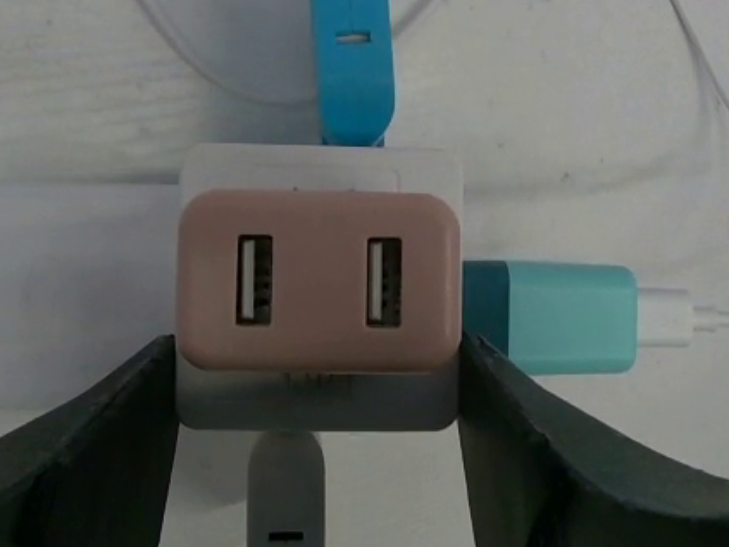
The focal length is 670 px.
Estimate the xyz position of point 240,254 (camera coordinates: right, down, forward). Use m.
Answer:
(-0.017, -0.003, 0.093)

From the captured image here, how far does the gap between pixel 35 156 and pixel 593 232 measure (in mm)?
197

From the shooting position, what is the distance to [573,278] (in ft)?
0.505

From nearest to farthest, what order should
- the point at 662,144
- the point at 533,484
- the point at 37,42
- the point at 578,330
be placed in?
the point at 533,484, the point at 578,330, the point at 37,42, the point at 662,144

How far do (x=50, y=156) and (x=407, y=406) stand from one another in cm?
12.2

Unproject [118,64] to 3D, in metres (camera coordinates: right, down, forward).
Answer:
(-0.069, -0.059, 0.184)

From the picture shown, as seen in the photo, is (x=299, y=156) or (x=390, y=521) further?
(x=390, y=521)

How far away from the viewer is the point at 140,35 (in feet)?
0.609

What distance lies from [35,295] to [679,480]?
146 millimetres

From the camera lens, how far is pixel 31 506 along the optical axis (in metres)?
0.077

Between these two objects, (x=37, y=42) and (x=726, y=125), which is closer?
(x=37, y=42)

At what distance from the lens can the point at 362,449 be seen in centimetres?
23.4

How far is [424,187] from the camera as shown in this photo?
13.6 cm

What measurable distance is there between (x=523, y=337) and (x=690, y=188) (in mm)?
170

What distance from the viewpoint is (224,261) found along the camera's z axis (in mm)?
92

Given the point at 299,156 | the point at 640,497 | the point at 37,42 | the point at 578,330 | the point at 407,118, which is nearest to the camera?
the point at 640,497

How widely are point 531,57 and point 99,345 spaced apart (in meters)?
0.174

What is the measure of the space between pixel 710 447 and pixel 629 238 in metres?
0.111

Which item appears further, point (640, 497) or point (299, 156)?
point (299, 156)

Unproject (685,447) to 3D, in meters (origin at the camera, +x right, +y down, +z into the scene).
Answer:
(0.141, 0.076, 0.299)

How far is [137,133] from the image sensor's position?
0.621 ft

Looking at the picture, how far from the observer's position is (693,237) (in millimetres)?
284

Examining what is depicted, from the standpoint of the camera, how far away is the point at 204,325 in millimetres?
92
